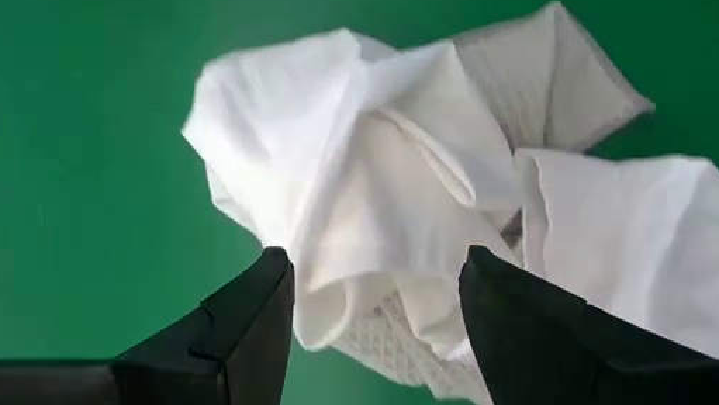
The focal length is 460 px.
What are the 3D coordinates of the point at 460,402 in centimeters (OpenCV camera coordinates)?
(6.0, 12.0, 27.9)

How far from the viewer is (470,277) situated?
0.099m

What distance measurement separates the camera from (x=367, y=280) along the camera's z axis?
0.209 m

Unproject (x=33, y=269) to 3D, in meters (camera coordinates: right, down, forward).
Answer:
(-0.218, 0.045, 0.290)

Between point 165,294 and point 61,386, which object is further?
point 165,294

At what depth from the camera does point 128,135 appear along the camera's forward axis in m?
0.283

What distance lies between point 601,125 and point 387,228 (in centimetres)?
14.7

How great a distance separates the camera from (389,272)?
19.7 cm

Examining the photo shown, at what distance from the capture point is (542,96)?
0.841ft

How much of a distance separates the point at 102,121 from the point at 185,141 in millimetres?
58

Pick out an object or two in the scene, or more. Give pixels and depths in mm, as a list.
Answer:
- white towel (372, 187): 206 mm

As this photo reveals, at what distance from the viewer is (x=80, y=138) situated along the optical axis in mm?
284

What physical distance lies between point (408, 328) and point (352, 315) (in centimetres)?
4.3

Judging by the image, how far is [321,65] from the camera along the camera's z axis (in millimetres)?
235

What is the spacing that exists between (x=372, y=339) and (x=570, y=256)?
0.350 ft

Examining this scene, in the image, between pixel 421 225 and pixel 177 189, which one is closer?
pixel 421 225

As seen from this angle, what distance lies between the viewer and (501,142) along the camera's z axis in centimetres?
23.8

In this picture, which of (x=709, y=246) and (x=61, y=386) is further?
(x=709, y=246)
